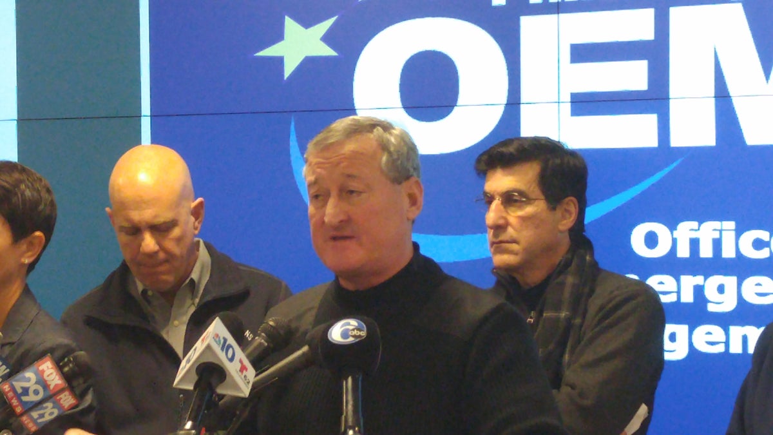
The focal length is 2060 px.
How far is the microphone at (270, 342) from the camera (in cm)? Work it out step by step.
Edge pixels: (245, 354), (289, 323)
True span parallel to the image plane ≈ 7.1 cm
Span in pixels = √((289 − 245)² + (354 − 323)²) = 54 px
Depth = focal length × true span / span in pixels = 2060 × 7.1 / 54 = 270.9 cm
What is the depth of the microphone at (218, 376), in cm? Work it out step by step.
Edge pixels: (233, 314), (171, 434)
True span parallel to the image plane ≈ 16.8 cm
Span in pixels = √((233 − 171)² + (434 − 314)²) = 135 px
Depth = focal length × true span / span in pixels = 2060 × 16.8 / 135 = 256.4 cm
